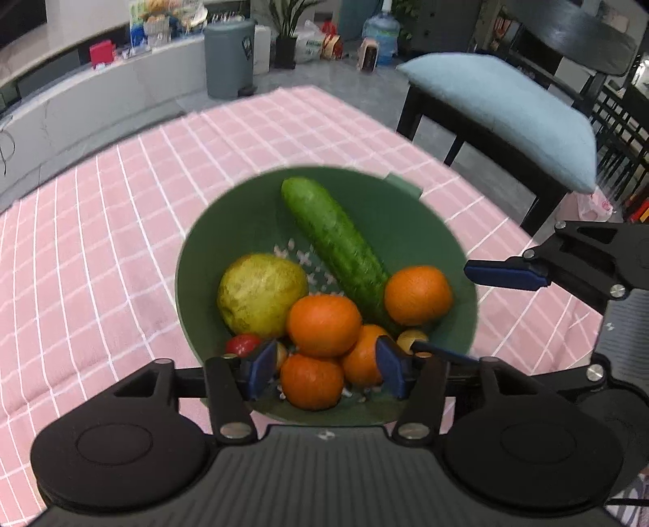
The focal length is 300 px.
Where in the image do you see a grey bin, and how far from the camera (in inches)?
=> <231, 56>, 44.2 inches
The cucumber at <336, 243> and the spot at pixel <217, 417>: which of them is farther from the lens?
=> the cucumber at <336, 243>
nearer the camera? the green colander bowl at <426, 243> or the spot at pixel <119, 218>
=> the green colander bowl at <426, 243>
Now determine: the spot at pixel <204, 88> or the spot at pixel <506, 71>, which is farther from the camera?
=> the spot at pixel <204, 88>
I'd like the distance from the camera to the yellow-green pear at <261, 293>.
=> 7.6 inches
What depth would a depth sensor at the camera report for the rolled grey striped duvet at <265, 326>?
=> no rolled grey striped duvet visible
